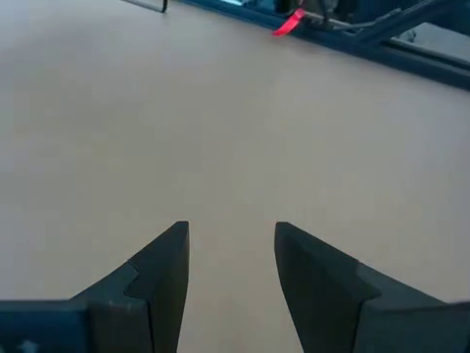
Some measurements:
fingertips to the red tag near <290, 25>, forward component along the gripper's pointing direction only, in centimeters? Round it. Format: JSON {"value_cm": 36}
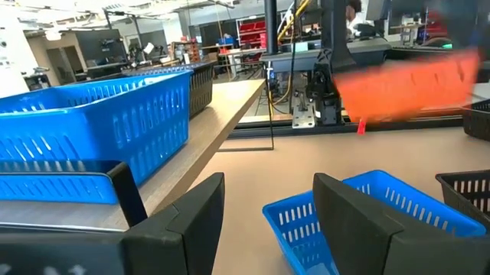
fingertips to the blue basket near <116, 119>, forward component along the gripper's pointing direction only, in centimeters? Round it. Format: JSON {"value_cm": 2}
